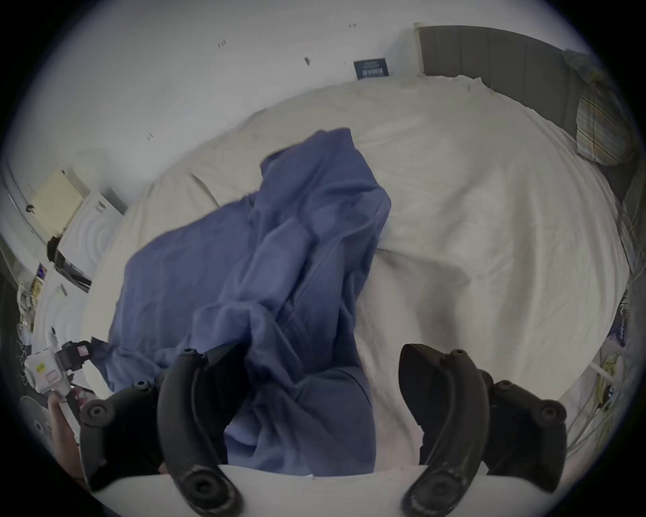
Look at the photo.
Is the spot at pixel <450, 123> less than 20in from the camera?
Yes

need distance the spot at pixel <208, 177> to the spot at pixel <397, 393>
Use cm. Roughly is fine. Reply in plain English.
In the real scene, the spot at pixel <208, 177> and the spot at pixel <397, 393> are separated by 51cm, point to point.

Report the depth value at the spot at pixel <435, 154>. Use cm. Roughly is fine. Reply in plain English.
In camera coordinates, the spot at pixel <435, 154> has a depth of 21cm.

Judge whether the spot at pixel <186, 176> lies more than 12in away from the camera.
Yes

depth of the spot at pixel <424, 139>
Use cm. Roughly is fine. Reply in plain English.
The spot at pixel <424, 139> lies at roughly 24cm from the camera.

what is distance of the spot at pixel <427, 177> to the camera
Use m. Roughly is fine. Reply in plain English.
From where the picture was taken, the spot at pixel <427, 177> is about 0.20m away.

